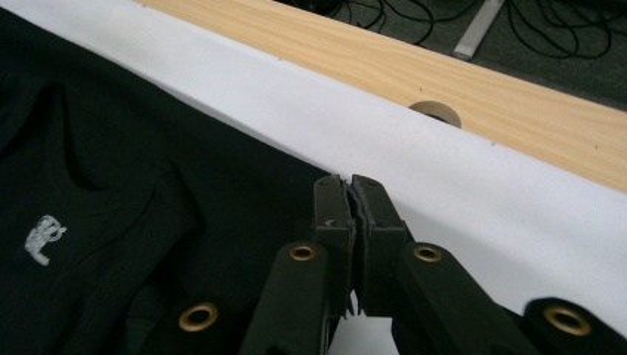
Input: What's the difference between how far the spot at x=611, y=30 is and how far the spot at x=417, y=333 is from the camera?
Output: around 113.3 centimetres
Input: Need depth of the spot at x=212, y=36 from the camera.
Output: around 33.3 centimetres
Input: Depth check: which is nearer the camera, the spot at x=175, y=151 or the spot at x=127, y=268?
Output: the spot at x=127, y=268
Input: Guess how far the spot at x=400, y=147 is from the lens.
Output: around 24.4 centimetres
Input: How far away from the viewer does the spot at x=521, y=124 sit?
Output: around 26.8 centimetres
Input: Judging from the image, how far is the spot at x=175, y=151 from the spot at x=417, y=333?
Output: around 21.8 centimetres
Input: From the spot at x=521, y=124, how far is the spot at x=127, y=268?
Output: around 31.5 centimetres
